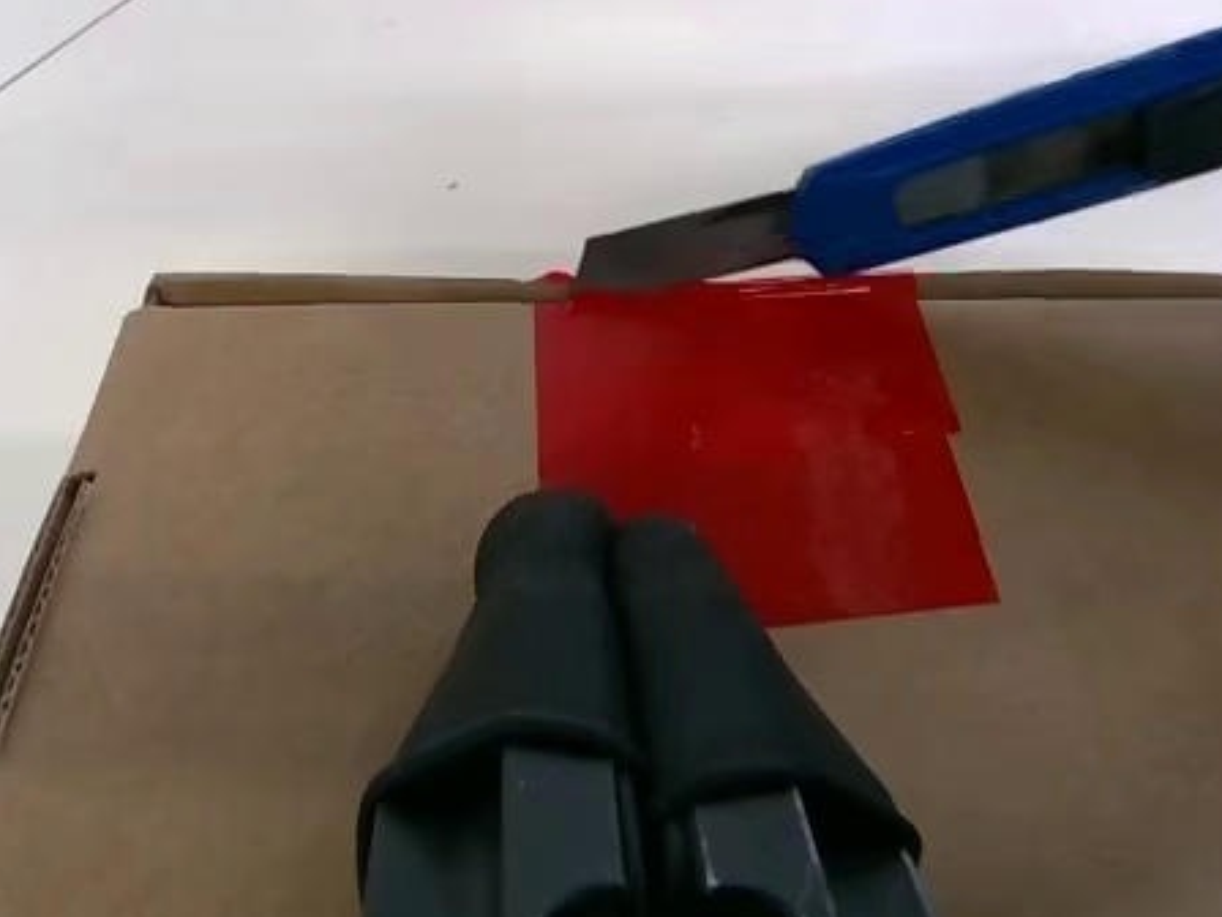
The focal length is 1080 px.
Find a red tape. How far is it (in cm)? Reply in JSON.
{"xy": [778, 413], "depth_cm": 12.8}
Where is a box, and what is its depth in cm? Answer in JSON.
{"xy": [1136, 754], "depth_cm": 9.6}
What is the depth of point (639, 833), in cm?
6.1
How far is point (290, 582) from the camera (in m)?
0.111
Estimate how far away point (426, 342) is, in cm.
13.6
